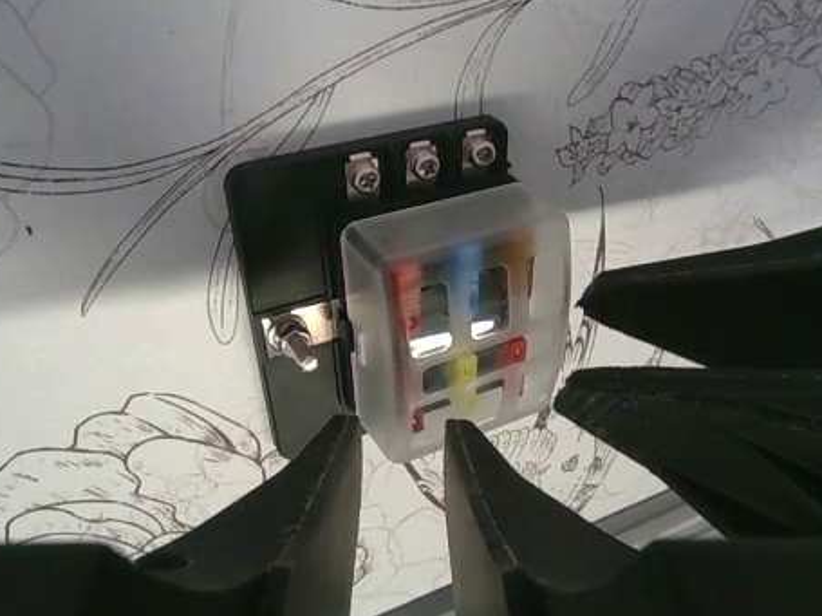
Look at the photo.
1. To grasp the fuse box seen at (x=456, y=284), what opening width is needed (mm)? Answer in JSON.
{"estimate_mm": 57}
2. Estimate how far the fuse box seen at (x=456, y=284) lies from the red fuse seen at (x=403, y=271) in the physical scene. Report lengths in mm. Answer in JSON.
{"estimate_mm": 15}
